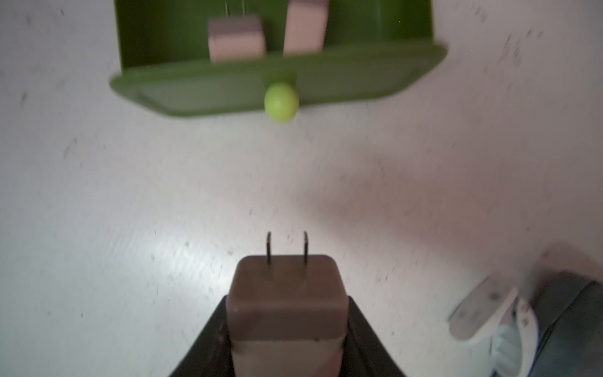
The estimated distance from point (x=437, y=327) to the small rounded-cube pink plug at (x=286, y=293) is 190mm.
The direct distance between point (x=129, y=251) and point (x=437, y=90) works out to 296mm.
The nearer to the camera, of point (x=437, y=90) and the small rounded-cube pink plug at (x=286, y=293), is the small rounded-cube pink plug at (x=286, y=293).
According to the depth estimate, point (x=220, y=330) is 74mm from the camera.
